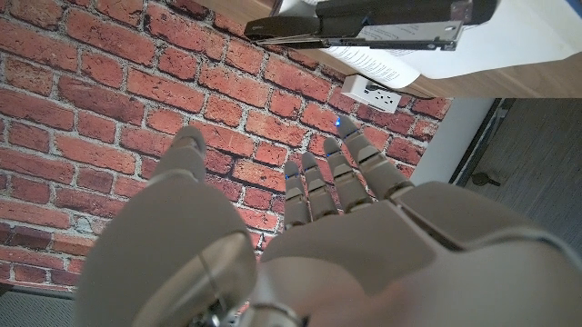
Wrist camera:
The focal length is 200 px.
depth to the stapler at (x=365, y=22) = 19.9 centimetres.
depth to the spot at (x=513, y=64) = 20.8 centimetres.
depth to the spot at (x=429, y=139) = 62.5 centimetres.
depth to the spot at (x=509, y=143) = 124.3 centimetres.
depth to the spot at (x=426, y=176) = 146.9 centimetres.
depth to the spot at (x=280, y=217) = 65.7 centimetres.
